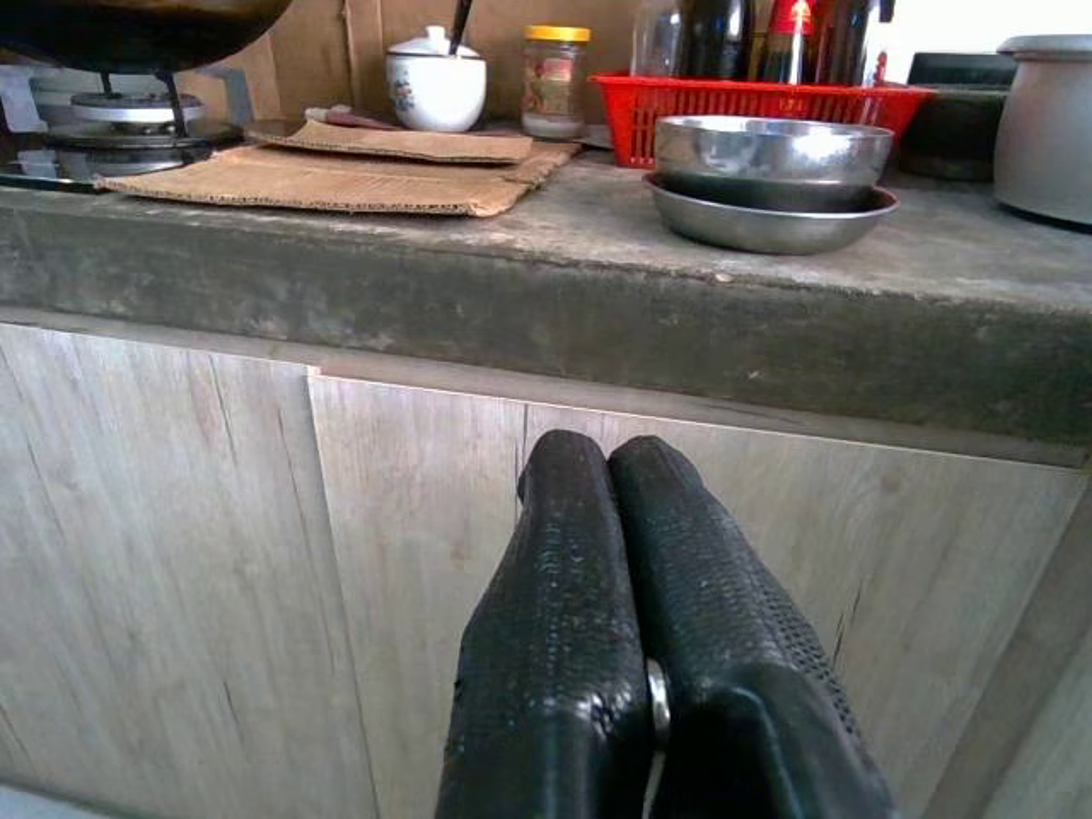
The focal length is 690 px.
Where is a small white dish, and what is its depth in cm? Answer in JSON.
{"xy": [437, 89], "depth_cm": 78.8}
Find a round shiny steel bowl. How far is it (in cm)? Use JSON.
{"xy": [188, 34], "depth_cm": 63.0}
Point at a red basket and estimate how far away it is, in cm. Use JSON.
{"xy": [638, 101], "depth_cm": 65.0}
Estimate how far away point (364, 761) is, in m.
0.671
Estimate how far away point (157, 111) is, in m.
0.683
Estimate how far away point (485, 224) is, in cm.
45.0
